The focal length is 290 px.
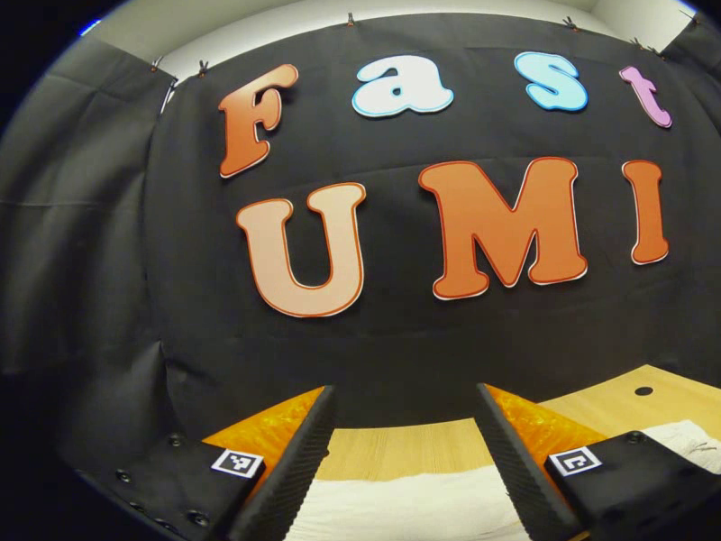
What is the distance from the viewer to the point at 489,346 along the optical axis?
56.7 cm

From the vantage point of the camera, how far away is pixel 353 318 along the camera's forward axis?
2.022 ft

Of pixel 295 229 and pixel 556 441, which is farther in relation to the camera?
pixel 295 229

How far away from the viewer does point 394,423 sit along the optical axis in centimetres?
64.1

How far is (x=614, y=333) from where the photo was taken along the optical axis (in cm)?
49.2

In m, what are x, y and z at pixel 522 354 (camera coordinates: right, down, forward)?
(0.359, 0.223, 0.553)

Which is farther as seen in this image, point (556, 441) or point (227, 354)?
point (227, 354)

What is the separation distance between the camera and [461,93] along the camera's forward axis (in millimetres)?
535

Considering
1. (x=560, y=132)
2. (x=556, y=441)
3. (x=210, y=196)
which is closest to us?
(x=556, y=441)

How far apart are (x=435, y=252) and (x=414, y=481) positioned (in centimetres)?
55.7

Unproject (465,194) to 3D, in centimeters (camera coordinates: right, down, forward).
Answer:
(21.0, -17.7, 53.8)

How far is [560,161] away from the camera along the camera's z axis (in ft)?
1.60

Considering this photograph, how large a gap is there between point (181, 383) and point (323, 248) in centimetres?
60.3

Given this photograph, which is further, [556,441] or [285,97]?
[285,97]

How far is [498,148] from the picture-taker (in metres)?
0.52

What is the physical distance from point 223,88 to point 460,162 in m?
0.80

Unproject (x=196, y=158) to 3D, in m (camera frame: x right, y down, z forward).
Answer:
(-0.494, -0.361, 0.689)

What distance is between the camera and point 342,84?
59.4cm

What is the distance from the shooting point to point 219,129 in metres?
0.68

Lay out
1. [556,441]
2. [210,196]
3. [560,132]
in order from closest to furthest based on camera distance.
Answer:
[556,441] < [560,132] < [210,196]

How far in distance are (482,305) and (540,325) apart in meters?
0.16

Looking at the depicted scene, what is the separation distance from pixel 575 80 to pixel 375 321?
2.999 feet

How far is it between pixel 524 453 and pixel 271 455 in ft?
0.28
